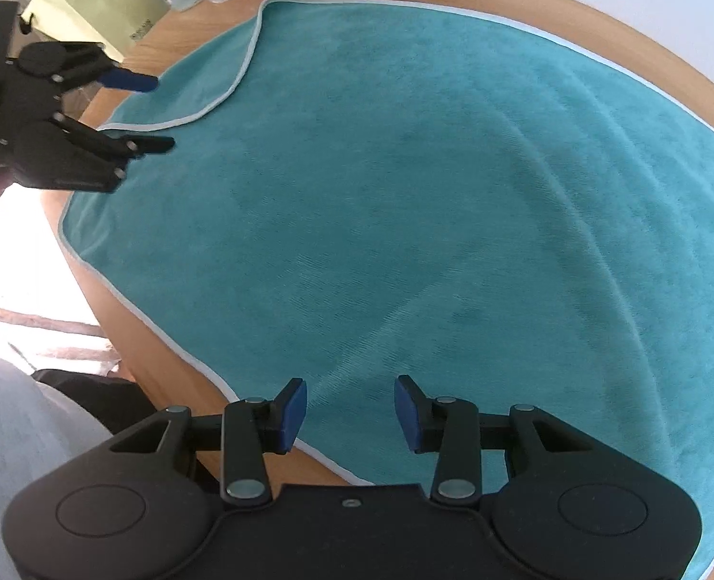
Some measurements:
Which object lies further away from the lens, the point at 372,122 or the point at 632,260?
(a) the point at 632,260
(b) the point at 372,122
b
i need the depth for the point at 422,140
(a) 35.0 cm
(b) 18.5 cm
b
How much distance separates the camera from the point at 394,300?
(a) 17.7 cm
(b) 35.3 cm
a
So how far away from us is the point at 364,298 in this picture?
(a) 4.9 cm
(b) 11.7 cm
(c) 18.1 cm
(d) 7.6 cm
c
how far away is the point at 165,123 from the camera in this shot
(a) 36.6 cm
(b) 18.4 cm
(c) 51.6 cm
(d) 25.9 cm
d
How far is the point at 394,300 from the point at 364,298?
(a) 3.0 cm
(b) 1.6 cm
b
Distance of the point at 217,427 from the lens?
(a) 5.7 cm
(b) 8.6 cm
b
